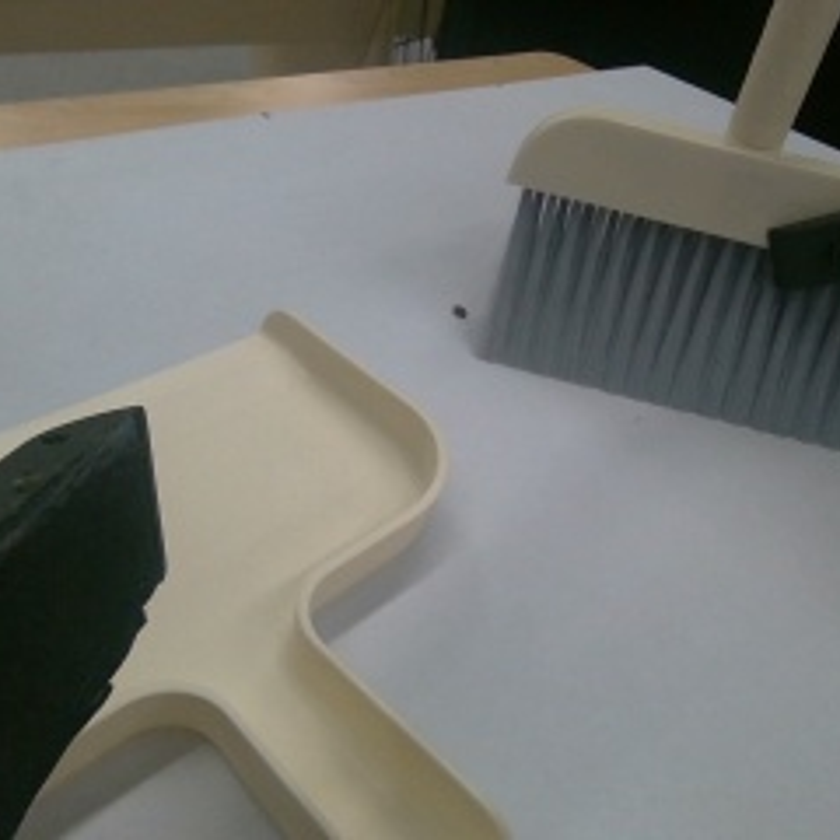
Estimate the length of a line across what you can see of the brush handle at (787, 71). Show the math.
True span ≈ 1.9 cm
Endpoints: (754, 57), (808, 81)
Apparent span = √((808 − 754)² + (81 − 57)²) = 59 px
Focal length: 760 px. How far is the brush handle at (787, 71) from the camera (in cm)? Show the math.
Depth = focal length × true span / apparent span = 760 × 1.9 / 59 = 24.5 cm
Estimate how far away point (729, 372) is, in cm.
28.6
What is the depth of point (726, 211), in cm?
26.5
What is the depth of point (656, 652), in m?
0.201
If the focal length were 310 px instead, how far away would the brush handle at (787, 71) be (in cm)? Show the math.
Depth = focal length × true span / apparent span = 310 × 1.9 / 59 = 10.0 cm
